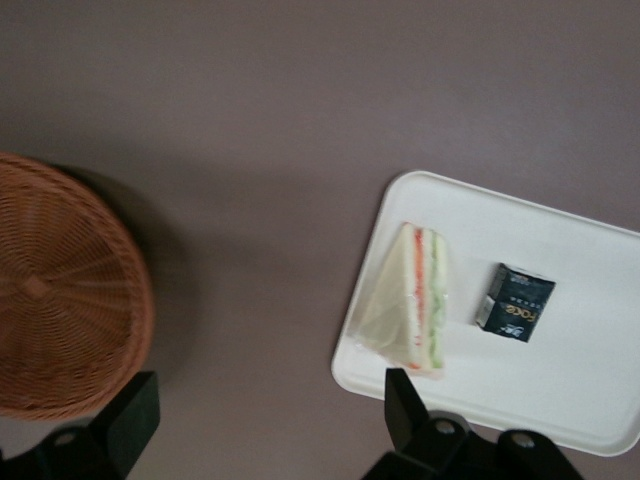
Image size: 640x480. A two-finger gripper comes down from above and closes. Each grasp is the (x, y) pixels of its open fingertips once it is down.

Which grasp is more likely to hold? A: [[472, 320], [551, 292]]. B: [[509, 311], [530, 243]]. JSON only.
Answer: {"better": "A", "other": "finger_hits_object"}

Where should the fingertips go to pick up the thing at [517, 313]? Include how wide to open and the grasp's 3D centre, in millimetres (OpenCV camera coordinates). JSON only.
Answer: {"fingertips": [[471, 307], [548, 304]], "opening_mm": 85, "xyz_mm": [208, 68, 430]}

